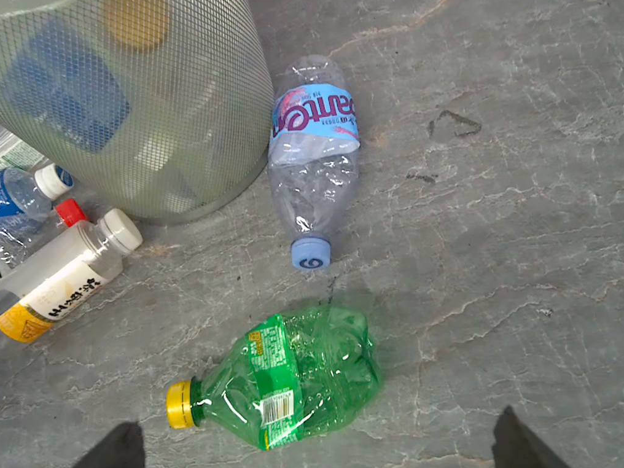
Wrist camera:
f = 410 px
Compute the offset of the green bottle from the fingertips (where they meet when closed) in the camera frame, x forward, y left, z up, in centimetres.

(20.1, 1.4, -6.2)

